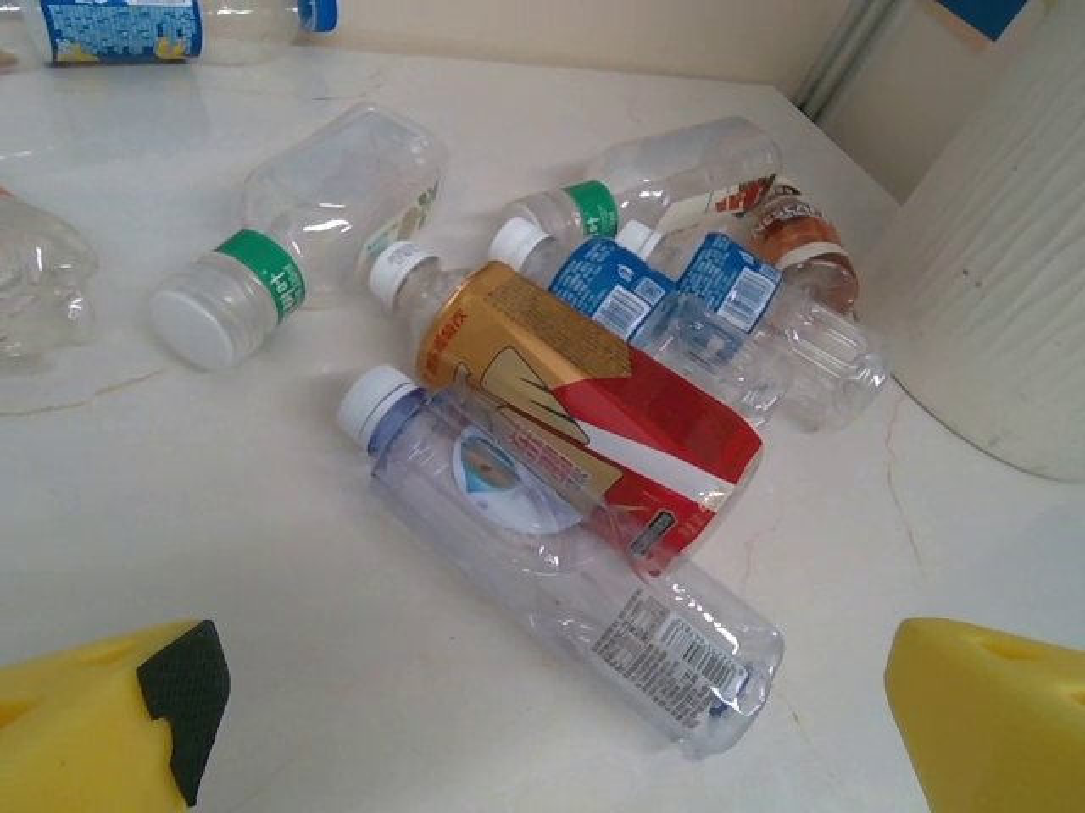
Question: open gripper how much for the white label at (x=680, y=669) (centimeters)? Format: JSON
Answer: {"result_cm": 2.6}

Question: What is the true length of the white label at (x=680, y=669), not its size in pixels (centimeters)? Format: JSON
Answer: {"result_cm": 4.3}

